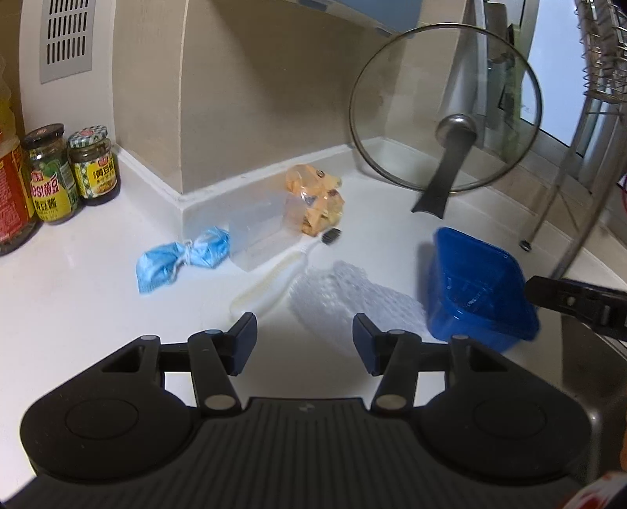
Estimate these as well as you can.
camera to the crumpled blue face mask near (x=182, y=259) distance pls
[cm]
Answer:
27.0 cm.
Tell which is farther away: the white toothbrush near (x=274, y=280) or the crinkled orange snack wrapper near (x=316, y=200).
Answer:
The crinkled orange snack wrapper.
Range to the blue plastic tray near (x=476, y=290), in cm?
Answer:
32.5 cm.
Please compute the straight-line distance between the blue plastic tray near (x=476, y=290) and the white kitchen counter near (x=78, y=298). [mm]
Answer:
452 mm.
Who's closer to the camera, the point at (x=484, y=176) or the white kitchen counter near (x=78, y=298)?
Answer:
The white kitchen counter near (x=78, y=298).
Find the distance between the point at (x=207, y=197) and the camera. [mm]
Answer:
282 mm.
